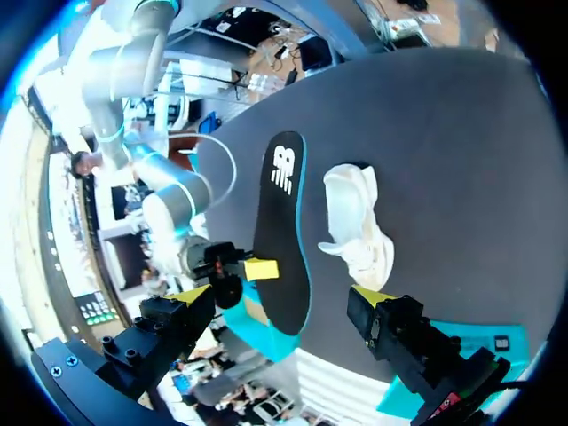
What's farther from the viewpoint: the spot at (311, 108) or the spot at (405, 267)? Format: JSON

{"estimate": "spot at (311, 108)"}

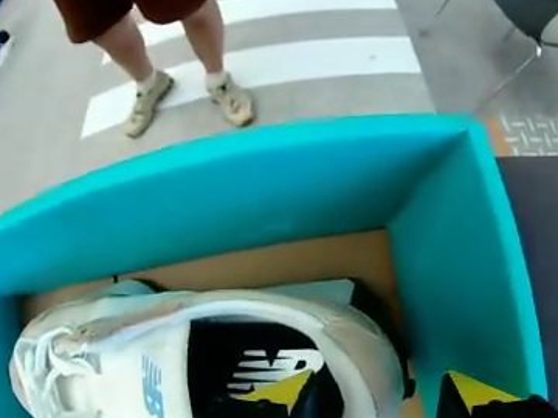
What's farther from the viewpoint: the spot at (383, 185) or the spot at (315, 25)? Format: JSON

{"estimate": "spot at (315, 25)"}

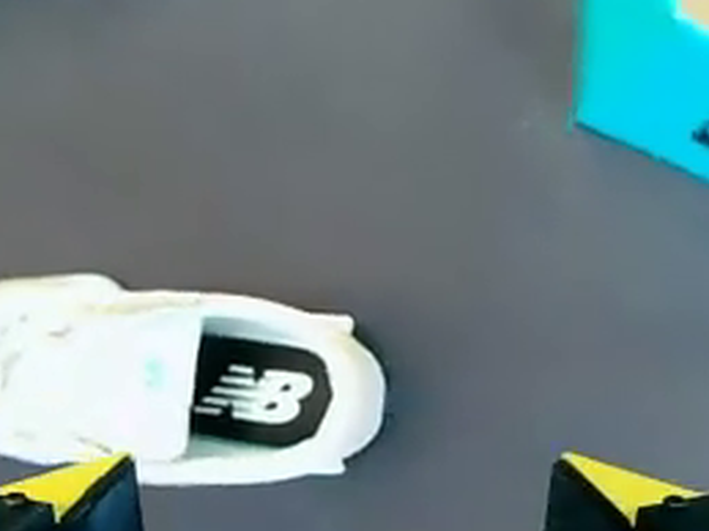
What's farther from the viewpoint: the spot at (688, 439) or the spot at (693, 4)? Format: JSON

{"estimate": "spot at (693, 4)"}

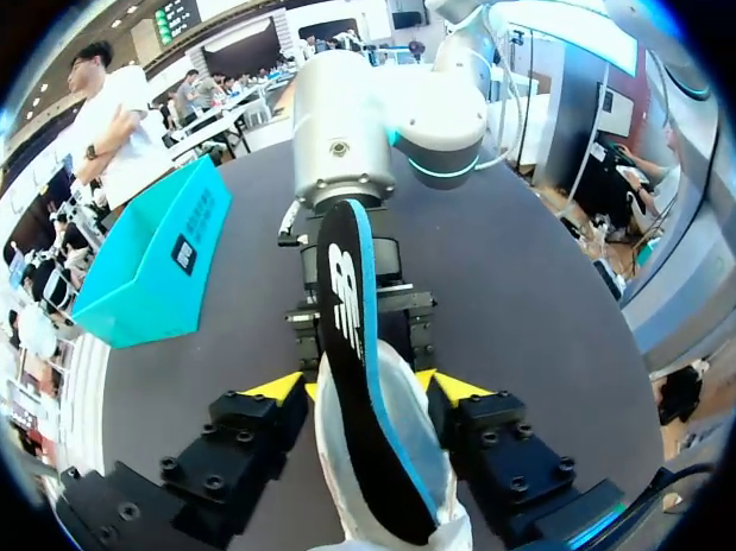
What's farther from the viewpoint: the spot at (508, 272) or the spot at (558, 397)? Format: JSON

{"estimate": "spot at (508, 272)"}

